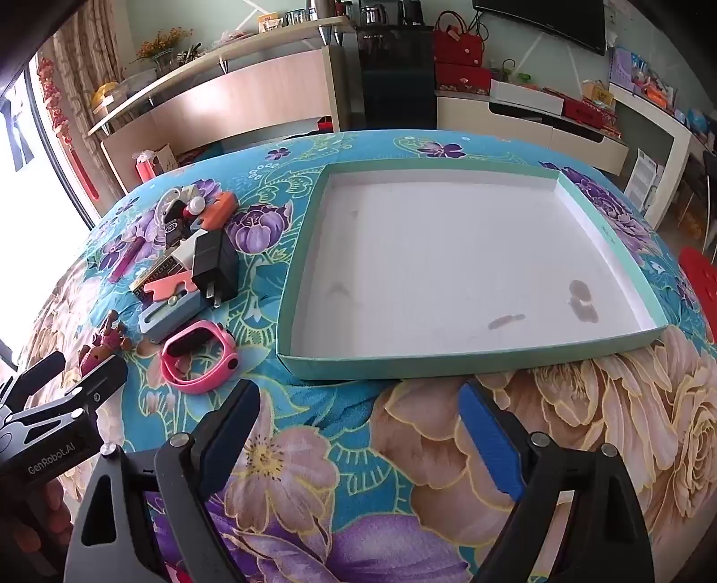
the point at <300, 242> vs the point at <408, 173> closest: point at <300, 242>
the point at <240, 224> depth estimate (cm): 27.6
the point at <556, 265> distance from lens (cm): 18.8
